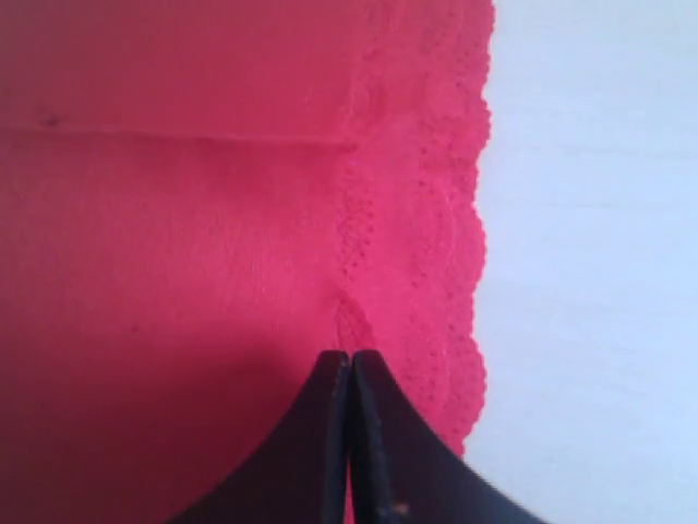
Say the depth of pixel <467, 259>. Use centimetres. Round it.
About 15 centimetres.
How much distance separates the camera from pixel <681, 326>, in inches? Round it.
Estimated at 6 inches.
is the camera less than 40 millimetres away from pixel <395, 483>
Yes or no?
No.
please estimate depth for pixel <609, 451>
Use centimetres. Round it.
Looks like 14 centimetres.
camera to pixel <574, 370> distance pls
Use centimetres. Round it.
14 centimetres or so.
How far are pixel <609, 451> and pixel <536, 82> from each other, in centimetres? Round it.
Approximately 10 centimetres.
